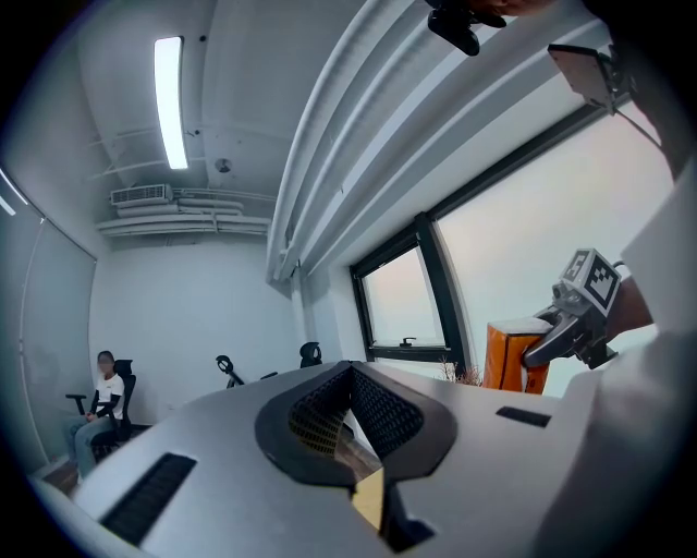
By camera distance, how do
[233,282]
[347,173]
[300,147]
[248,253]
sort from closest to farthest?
1. [300,147]
2. [347,173]
3. [233,282]
4. [248,253]

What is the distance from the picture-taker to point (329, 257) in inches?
63.19

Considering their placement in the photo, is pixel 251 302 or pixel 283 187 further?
pixel 251 302

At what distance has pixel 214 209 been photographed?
170.6 centimetres

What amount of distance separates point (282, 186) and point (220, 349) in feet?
6.892

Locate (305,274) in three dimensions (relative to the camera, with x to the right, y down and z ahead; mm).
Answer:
(-615, -93, 2279)

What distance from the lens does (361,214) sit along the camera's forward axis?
1.154m

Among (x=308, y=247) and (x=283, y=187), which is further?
(x=308, y=247)

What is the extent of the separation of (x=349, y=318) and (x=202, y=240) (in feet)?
7.959

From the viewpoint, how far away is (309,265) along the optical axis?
79.70 inches

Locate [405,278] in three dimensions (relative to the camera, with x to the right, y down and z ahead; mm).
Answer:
(433, -17, 1223)

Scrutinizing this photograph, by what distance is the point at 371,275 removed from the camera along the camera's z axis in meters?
1.584

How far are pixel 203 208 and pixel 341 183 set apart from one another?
79.67 inches

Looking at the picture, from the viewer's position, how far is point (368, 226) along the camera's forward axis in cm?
105.3

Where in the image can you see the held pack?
[511, 356]

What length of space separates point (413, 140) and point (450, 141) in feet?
0.751

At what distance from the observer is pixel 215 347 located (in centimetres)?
169.0

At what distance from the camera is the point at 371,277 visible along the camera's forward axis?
1.586m
